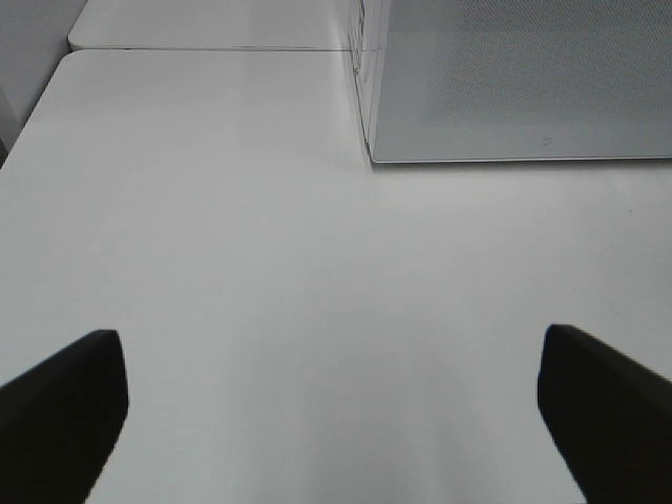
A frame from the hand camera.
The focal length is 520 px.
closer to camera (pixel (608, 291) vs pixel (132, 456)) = pixel (132, 456)
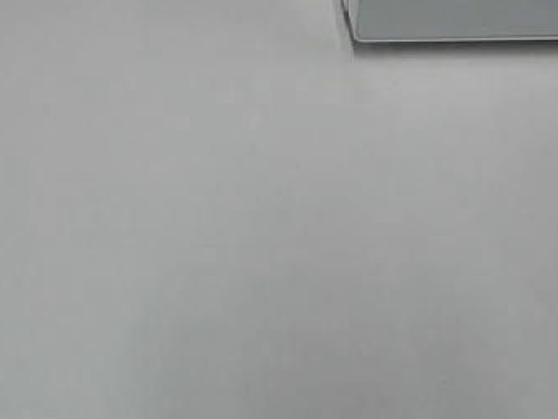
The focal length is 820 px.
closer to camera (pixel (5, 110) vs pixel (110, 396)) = pixel (110, 396)
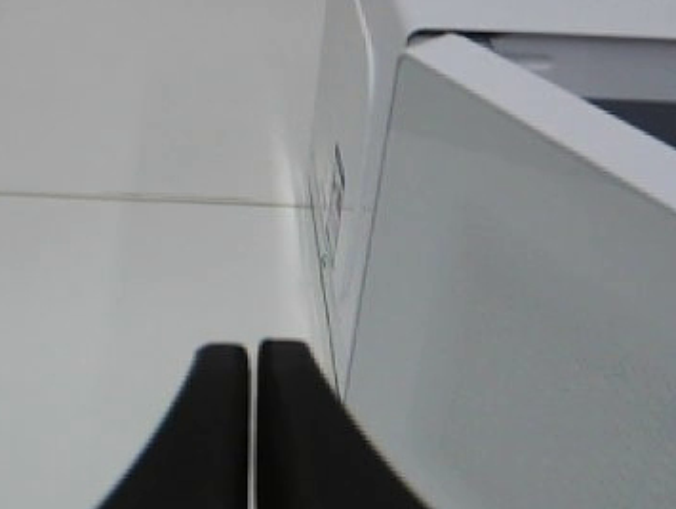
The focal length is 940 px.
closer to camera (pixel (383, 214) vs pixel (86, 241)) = pixel (383, 214)
